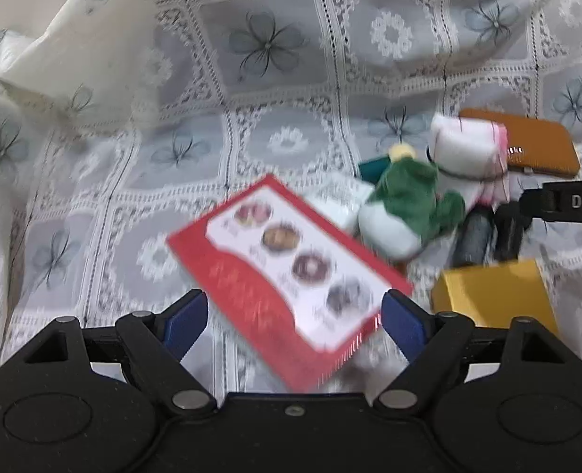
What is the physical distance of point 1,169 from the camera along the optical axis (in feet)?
0.881

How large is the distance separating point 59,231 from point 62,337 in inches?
11.19

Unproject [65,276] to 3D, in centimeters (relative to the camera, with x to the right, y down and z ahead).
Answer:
(-20.3, 3.9, 27.0)

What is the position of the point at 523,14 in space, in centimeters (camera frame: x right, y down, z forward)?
(24.5, -22.8, 25.4)

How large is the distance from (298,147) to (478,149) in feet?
0.588

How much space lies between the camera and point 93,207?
1.034 ft

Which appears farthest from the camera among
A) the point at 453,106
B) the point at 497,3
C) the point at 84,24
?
the point at 453,106

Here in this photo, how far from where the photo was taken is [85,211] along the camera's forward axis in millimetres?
314

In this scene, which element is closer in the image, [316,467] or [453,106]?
[316,467]

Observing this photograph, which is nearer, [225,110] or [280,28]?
[280,28]

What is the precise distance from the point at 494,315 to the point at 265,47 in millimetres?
288

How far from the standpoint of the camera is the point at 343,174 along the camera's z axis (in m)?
0.314

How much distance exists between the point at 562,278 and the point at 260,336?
0.257m

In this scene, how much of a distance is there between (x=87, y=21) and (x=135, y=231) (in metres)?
0.201

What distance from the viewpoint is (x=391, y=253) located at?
0.794 ft

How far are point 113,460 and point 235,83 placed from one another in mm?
341

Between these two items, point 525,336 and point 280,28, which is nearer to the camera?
point 525,336

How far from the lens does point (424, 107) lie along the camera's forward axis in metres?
0.348

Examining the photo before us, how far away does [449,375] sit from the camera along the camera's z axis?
67 mm

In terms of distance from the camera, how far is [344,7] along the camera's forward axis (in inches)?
10.32

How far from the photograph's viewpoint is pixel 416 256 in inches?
9.80

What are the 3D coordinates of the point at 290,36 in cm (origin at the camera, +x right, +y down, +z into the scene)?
(-0.1, -17.7, 27.6)

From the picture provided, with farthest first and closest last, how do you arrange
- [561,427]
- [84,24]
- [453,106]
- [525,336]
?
[453,106] → [84,24] → [525,336] → [561,427]
